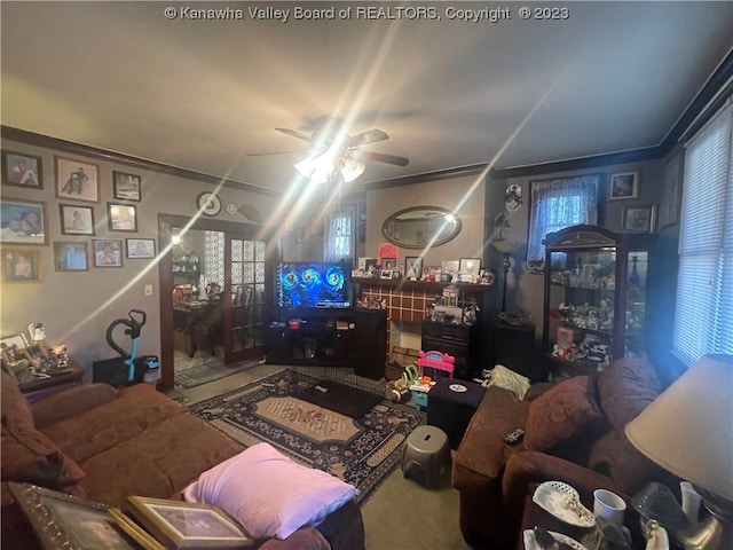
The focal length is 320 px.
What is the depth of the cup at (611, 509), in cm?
105.1
